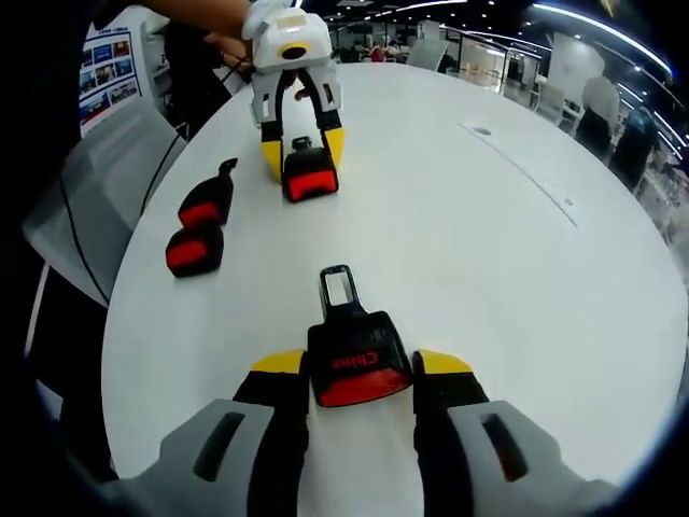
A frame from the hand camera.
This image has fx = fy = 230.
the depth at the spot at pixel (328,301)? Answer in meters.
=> 0.145 meters or so.
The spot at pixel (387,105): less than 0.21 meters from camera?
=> no
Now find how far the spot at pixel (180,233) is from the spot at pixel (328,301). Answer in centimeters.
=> Straight line: 14.7 centimeters.
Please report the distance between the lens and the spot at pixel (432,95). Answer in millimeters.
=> Depth: 520 millimeters.
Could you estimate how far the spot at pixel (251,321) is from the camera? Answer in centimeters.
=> 14.1 centimeters.
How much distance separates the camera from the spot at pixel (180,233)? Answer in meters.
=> Looks like 0.160 meters.
